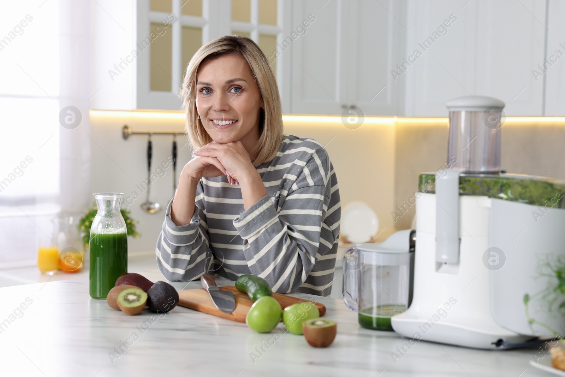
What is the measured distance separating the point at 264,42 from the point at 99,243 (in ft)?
5.67

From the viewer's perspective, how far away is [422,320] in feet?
2.97

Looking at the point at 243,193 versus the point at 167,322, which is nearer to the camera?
the point at 167,322

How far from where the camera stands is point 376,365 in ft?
2.68

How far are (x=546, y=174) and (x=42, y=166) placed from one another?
7.51 ft

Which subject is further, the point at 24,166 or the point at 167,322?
the point at 24,166

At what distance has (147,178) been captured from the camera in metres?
2.68

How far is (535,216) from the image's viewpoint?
0.83 metres

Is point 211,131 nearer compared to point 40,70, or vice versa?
point 211,131

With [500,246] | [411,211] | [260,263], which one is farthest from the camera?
[411,211]

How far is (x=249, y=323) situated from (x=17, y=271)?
5.18 ft

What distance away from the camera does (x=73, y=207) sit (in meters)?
2.36

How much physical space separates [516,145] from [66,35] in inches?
85.2

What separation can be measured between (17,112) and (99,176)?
444 millimetres

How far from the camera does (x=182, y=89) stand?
5.31 ft

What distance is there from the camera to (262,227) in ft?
4.17

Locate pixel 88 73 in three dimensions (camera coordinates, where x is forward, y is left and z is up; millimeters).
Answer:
(2387, 807, 479)

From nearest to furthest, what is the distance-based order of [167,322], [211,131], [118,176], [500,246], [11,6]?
[500,246] → [167,322] → [211,131] → [11,6] → [118,176]

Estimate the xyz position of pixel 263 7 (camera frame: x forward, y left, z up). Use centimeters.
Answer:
(264, 9, 83)

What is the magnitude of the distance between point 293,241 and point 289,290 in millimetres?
116

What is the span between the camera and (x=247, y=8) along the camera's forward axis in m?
2.58

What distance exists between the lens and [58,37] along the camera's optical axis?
2.30 meters

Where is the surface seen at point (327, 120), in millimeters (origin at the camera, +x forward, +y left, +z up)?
(3248, -257, 384)
